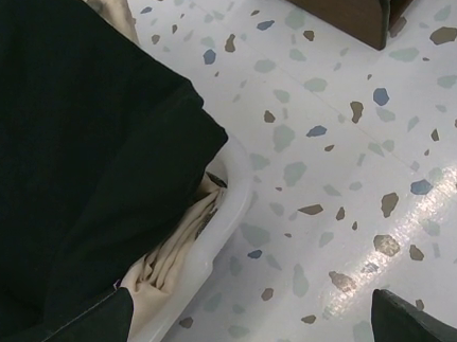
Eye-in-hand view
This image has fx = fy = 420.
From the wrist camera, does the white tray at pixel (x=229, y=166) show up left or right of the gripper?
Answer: Hmm, left.
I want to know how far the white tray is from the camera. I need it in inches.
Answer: It's about 8.7 inches away.
